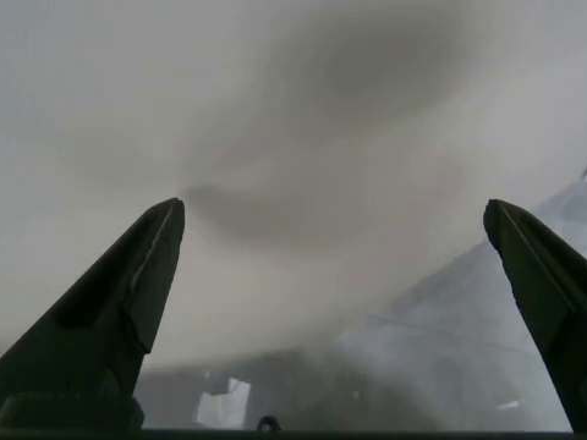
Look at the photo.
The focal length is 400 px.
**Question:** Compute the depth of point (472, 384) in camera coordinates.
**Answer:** 56.2 centimeters

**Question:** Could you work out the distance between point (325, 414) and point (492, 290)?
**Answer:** 33.0 centimeters

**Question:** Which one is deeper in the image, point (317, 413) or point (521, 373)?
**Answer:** Point (317, 413)

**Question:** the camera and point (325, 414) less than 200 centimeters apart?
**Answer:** Yes

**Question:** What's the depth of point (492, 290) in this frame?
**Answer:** 57.9 centimeters

